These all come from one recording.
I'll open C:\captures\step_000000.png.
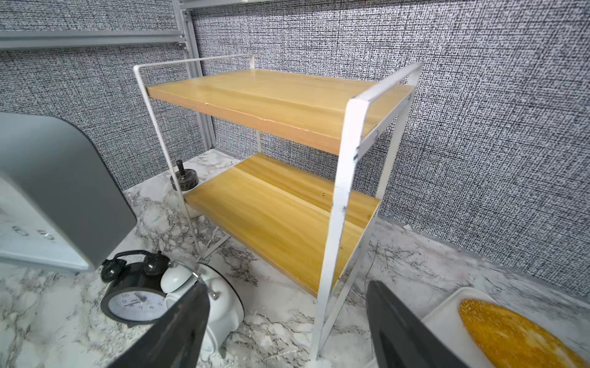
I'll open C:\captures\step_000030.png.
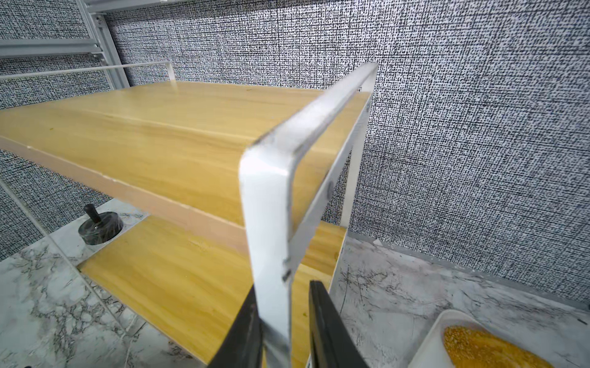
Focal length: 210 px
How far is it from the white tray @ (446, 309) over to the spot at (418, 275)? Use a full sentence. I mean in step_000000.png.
The 3D distance between the white tray @ (446, 309) and the spot at (418, 275) comes to 0.065 m.

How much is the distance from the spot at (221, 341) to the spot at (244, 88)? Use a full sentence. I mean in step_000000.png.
As the crow flies, the spot at (221, 341) to the spot at (244, 88) is 0.321 m.

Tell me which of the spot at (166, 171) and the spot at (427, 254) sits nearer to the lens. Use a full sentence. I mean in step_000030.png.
For the spot at (166, 171) versus the spot at (427, 254), closer to the camera is the spot at (166, 171).

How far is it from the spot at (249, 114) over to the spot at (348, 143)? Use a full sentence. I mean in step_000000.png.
As the crow flies, the spot at (249, 114) to the spot at (348, 143) is 0.091 m.

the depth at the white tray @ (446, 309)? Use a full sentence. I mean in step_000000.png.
Looking through the camera, the white tray @ (446, 309) is about 0.366 m away.

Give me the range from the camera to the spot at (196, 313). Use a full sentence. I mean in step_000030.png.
In camera coordinates, the spot at (196, 313) has a depth of 0.210 m.

